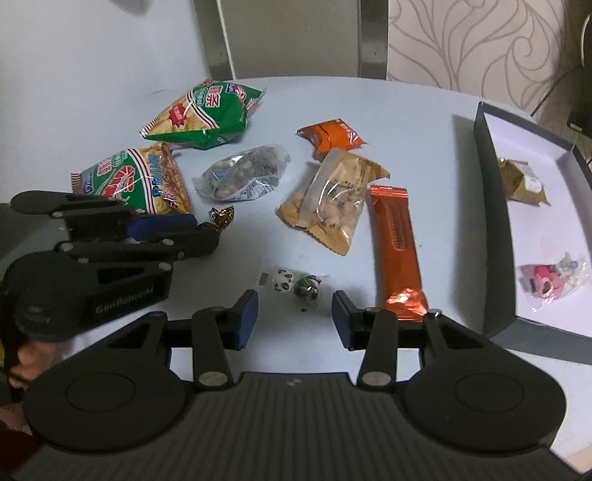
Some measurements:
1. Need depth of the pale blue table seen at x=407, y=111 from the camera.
33.6 cm
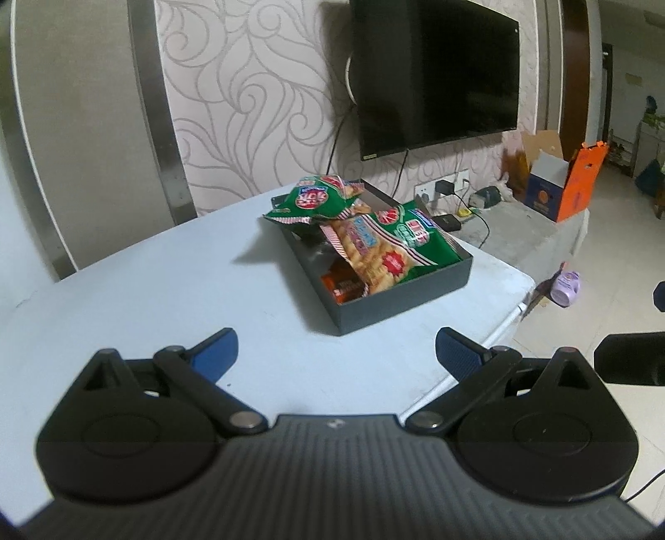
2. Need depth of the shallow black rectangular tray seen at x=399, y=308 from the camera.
32.4 cm
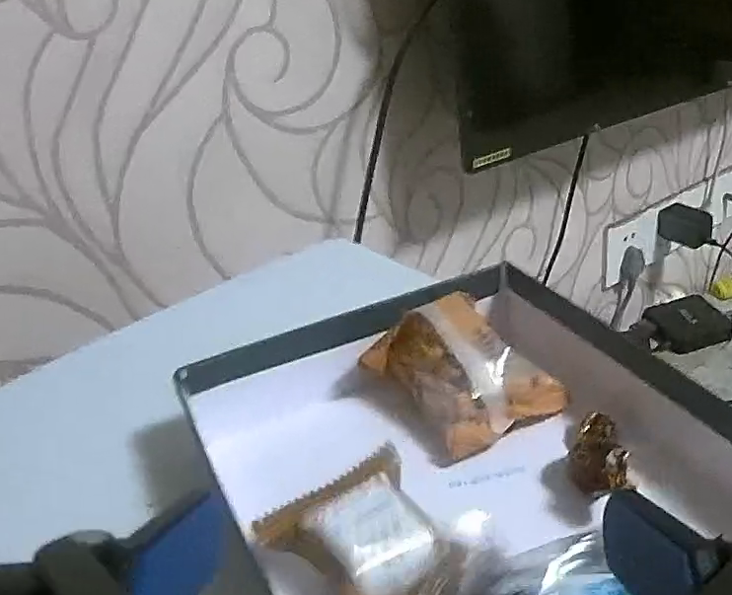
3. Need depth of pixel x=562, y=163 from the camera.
80.9 cm
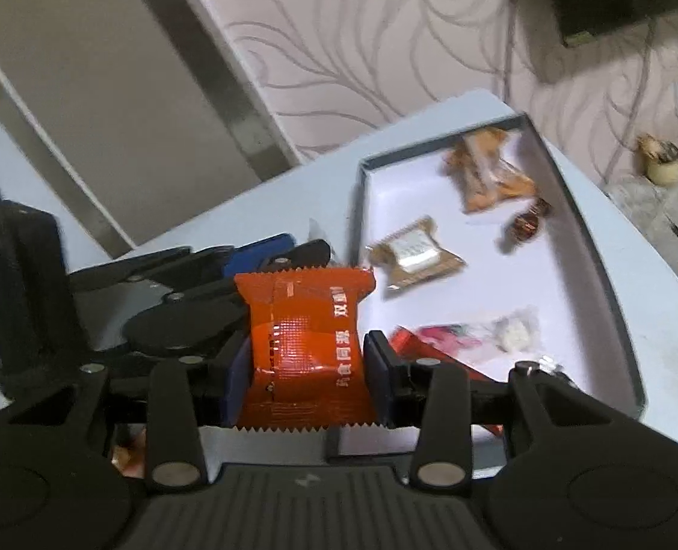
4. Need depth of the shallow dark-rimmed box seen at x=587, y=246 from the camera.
26.7 cm
